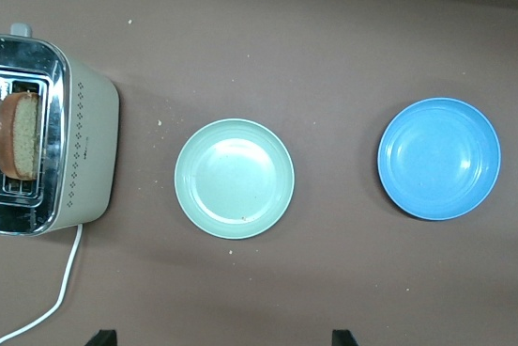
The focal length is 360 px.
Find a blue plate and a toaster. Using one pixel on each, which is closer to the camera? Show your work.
Blue plate: pixel (438, 157), depth ≈ 60.7 cm
Toaster: pixel (78, 111), depth ≈ 48.0 cm
Compare the depths: 48.0 < 60.7
Closer: toaster
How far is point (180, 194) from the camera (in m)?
0.612
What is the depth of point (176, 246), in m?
0.639
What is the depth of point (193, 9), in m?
0.613
